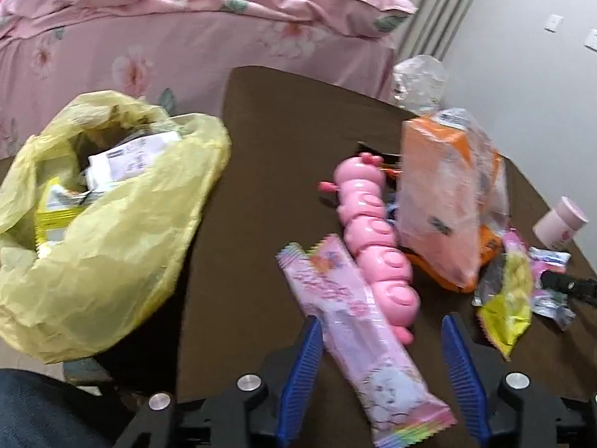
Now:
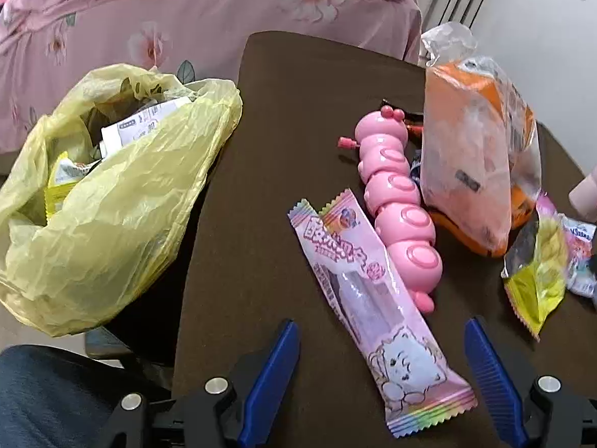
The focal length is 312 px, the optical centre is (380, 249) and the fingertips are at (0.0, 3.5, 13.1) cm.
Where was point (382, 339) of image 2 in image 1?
[368, 369]
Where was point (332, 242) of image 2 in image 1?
[320, 283]
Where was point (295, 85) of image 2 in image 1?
[277, 126]
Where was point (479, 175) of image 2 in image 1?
[451, 221]
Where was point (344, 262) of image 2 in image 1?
[332, 301]
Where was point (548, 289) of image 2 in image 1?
[516, 315]
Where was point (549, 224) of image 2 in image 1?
[516, 257]
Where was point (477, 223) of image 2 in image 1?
[448, 263]
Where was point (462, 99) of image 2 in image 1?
[436, 151]
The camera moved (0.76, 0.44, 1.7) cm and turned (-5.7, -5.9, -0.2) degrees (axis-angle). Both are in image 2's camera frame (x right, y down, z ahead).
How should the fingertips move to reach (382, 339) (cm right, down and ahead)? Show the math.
Match in image 1: (368, 369)
Lens distortion: small
With the camera's turn undone = (368, 369) rotated by (5.7, 5.9, 0.2) degrees = (400, 335)
Parallax in x = 400 - 382 = 18 px
Pixels from centre = 400 - 380 = 20 px
Depth = (focal length * move right - pixels from centre * move ahead) / parallax = (312 * 0.76 - 20 * 1.7) / 18 = (237.12 - 34) / 18 = 203.12 / 18 = 11.3 cm
Right of the camera = (x - centre x) * depth / focal length = (382 - 380) * 11.3 / 312 = 0.1 cm
Down from the camera = (y - centre y) * depth / focal length = (339 - 249) * 11.3 / 312 = 3.3 cm
From the fingertips = (right, down, depth) - fingertips = (0.1, 3.3, 11.3) - (0.0, 3.5, 13.1) = (0.1, -0.2, -1.8) cm
Would closing now pinch that exact spot? yes
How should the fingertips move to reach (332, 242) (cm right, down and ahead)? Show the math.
Match in image 1: (320, 283)
Lens distortion: small
With the camera's turn undone = (320, 283) rotated by (5.7, 5.9, 0.2) degrees = (353, 251)
Parallax in x = 353 - 332 = 21 px
Pixels from centre = 353 - 380 = -27 px
Depth = (focal length * move right - pixels from centre * move ahead) / parallax = (312 * 0.76 - (-27) * 1.7) / 21 = (237.12 - (-45.9)) / 21 = 283.02 / 21 = 13.5 cm
Right of the camera = (x - centre x) * depth / focal length = (332 - 380) * 13.5 / 312 = -2.1 cm
Down from the camera = (y - centre y) * depth / focal length = (242 - 249) * 13.5 / 312 = -0.3 cm
From the fingertips = (right, down, depth) - fingertips = (-2.1, -0.3, 13.5) - (0.0, 3.5, 13.1) = (-2.1, -3.8, 0.4) cm
Would closing now pinch that exact spot? no
